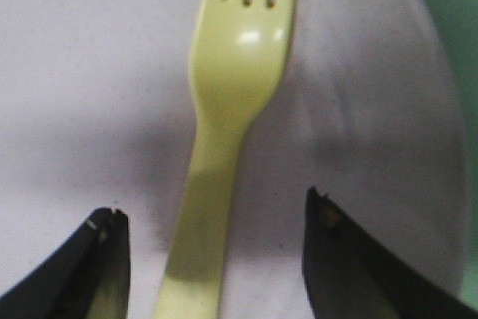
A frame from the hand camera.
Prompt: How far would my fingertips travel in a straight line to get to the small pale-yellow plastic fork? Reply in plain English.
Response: 2.1 inches away.

